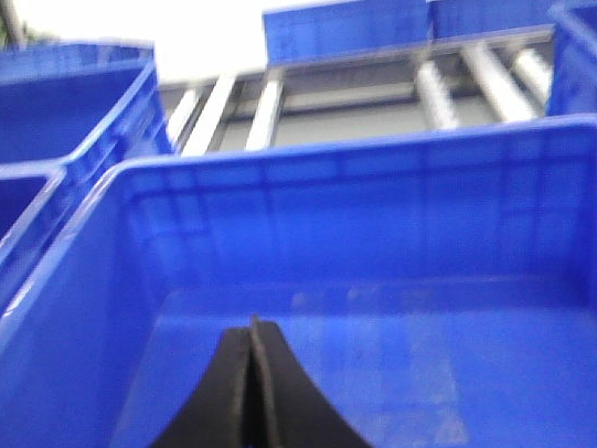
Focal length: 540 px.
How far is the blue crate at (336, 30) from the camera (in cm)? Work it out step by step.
True size ≈ 41.6 cm
Edges: (266, 40), (427, 16)
Apparent size = √((427 − 266)² + (40 − 16)²) = 163 px
Distance = focal length × true size ÷ apparent size = 540 × 41.6 ÷ 163 = 137.8 cm
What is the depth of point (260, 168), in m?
0.487
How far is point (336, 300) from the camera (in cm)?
53.8
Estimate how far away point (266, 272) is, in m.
0.558
